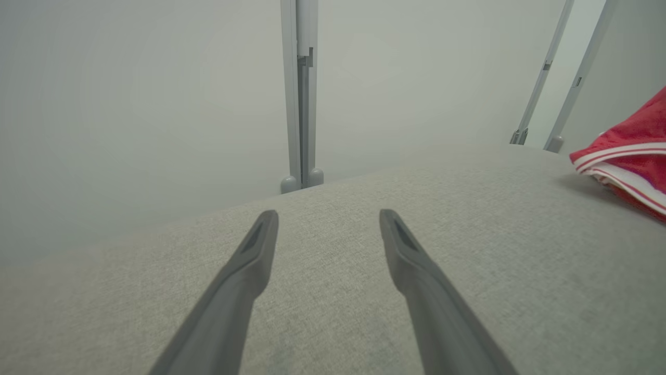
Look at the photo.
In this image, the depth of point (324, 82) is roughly 546mm.
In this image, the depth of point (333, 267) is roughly 189mm.
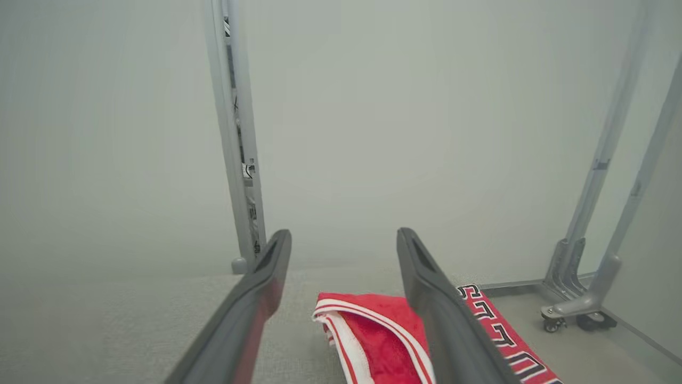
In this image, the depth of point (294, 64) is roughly 574mm.
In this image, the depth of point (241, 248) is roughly 698mm.
